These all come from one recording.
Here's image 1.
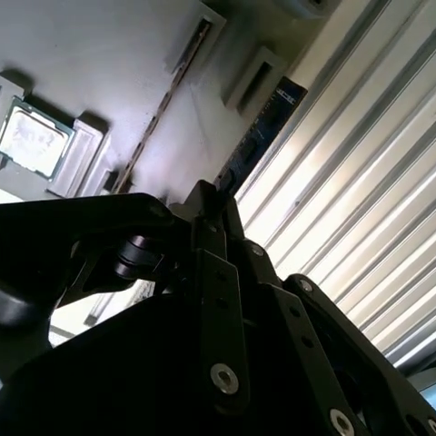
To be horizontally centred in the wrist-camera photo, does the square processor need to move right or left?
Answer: right
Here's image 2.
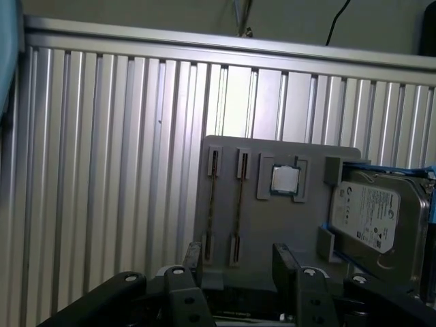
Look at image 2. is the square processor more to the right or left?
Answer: right
